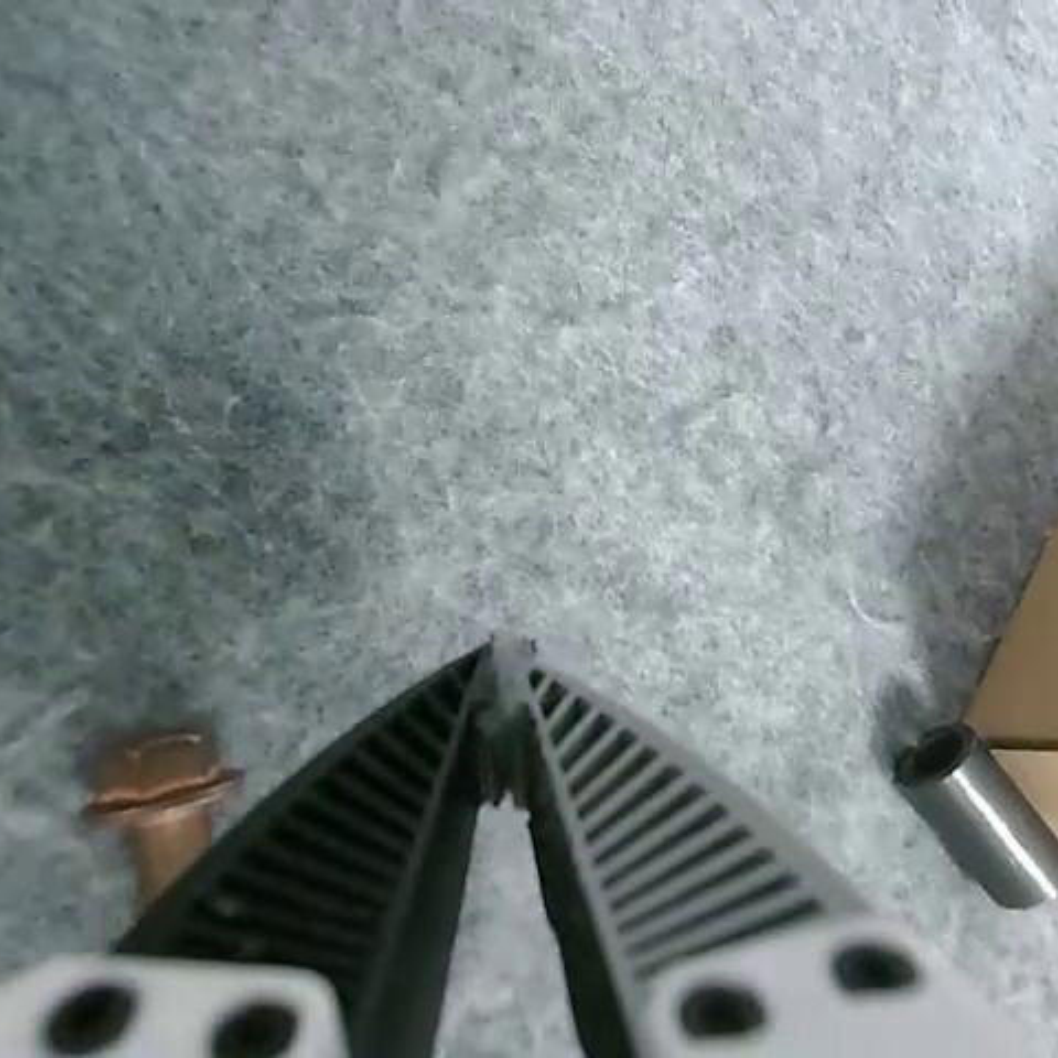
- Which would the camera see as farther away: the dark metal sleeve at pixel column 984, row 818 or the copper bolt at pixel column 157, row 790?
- The dark metal sleeve is the more distant one.
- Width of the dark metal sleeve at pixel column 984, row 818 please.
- Probably around 1.8 centimetres.
